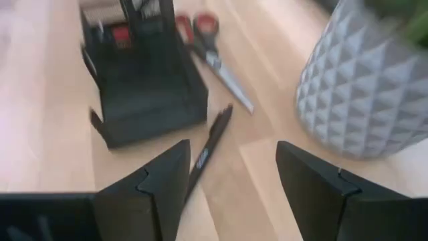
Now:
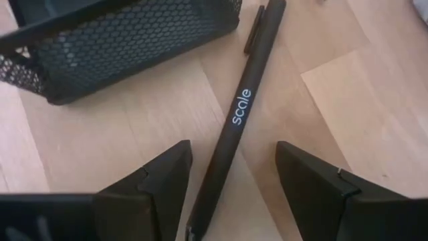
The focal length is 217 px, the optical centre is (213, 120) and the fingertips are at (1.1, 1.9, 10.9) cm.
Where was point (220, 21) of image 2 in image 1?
[197, 113]
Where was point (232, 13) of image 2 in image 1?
[204, 110]
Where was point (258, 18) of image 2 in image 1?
[217, 117]
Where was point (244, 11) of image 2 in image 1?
[210, 112]
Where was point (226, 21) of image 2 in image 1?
[200, 113]
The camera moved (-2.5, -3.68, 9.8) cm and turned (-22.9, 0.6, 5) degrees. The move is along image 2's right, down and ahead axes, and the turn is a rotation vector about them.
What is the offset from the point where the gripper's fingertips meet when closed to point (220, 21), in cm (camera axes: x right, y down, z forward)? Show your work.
Match in image 1: (197, 113)
Lens distortion: small
Without the rotation = (197, 113) rotated by (22.9, -0.6, -5) degrees = (188, 22)
Disparity in x = 188 - 220 = -32 px
Pixels from centre = 188 - 213 = -25 px
Depth = (focal length · move right - pixels from centre · move ahead) / disparity = (217 · (-2.5) - (-25) · 9.8) / (-32) = (-542.5 - (-245)) / (-32) = -297.5 / (-32) = 9.3 cm
Right of the camera = (x - centre x) · depth / focal length = (220 - 213) · 9.3 / 217 = 0.3 cm
Down from the camera = (y - centre y) · depth / focal length = (21 - 120) · 9.3 / 217 = -4.2 cm
From the fingertips = (right, down, depth) - fingertips = (0.3, -4.2, 9.3) - (1.1, 1.9, 10.9) = (-0.8, -6.1, -1.6) cm
Between the fingers? no
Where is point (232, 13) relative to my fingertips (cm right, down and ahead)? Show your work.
Match in image 1: (204, 110)
Lens distortion: small
Without the rotation = (204, 110) rotated by (22.9, -0.6, -5) degrees = (196, 17)
Disparity in x = 196 - 232 = -36 px
Pixels from centre = 196 - 213 = -17 px
Depth = (focal length · move right - pixels from centre · move ahead) / disparity = (217 · (-2.5) - (-17) · 9.8) / (-36) = (-542.5 - (-166.6)) / (-36) = -375.9 / (-36) = 10.4 cm
Right of the camera = (x - centre x) · depth / focal length = (232 - 213) · 10.4 / 217 = 0.9 cm
Down from the camera = (y - centre y) · depth / focal length = (13 - 120) · 10.4 / 217 = -5.1 cm
From the fingertips = (right, down, depth) - fingertips = (0.9, -5.1, 10.4) - (1.1, 1.9, 10.9) = (-0.2, -7.0, -0.5) cm
Between the fingers? no
